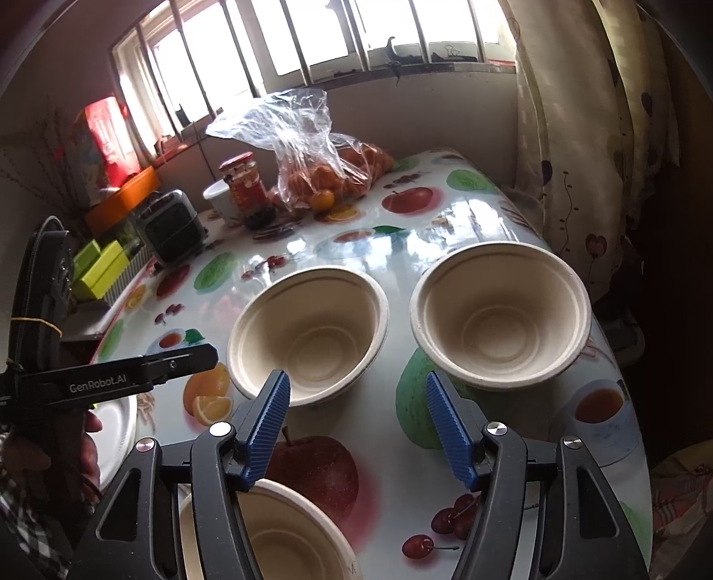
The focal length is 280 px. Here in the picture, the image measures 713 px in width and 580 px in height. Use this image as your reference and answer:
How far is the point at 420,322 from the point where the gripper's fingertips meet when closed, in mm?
71

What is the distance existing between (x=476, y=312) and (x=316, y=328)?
143 mm

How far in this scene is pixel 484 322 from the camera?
0.691 ft

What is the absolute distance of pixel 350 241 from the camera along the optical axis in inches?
14.04

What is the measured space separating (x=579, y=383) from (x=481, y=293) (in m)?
0.114

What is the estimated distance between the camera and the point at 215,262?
42.1 cm

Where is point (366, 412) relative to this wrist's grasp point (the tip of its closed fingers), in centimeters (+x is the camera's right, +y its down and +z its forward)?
(0.7, 4.5, 6.5)

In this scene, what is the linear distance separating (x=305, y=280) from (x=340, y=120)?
1.639 feet

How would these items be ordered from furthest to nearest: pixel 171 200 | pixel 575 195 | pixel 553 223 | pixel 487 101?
pixel 487 101 → pixel 171 200 → pixel 553 223 → pixel 575 195

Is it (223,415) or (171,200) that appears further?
(171,200)

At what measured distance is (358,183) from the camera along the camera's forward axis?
42.4 cm

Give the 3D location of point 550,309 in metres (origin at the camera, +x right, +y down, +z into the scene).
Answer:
(0.151, 0.005, 0.173)

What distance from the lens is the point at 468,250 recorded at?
0.211 metres

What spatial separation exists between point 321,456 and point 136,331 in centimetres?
39.2

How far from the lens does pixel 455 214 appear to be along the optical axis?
0.335m

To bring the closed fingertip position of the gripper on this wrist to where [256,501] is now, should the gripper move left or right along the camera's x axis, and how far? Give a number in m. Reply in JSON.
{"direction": "left", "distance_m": 0.063}

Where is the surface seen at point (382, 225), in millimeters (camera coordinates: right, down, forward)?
(37, -107, 367)

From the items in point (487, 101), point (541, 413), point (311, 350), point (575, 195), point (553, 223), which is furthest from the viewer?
point (487, 101)

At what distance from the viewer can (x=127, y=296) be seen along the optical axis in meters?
0.456

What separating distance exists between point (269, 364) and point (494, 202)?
344 mm

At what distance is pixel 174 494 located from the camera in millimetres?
56

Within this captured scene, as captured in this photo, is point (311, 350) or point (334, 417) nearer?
point (334, 417)

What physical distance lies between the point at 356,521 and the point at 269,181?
2.401ft

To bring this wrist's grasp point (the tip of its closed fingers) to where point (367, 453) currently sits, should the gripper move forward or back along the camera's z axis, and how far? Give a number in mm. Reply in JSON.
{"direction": "forward", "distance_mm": 42}

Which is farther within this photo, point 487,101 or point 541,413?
point 487,101

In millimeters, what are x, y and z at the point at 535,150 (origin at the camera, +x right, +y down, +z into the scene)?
(407, -345, 451)

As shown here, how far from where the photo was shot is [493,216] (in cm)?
30.8
